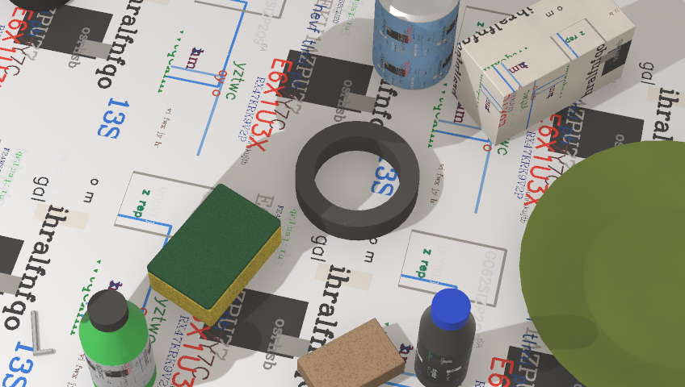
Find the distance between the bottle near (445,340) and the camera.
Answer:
1.18 metres
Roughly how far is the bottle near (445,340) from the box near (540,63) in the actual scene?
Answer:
0.29 metres
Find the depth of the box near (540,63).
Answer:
1.32 metres
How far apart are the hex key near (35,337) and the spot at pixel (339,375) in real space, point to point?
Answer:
0.25 metres
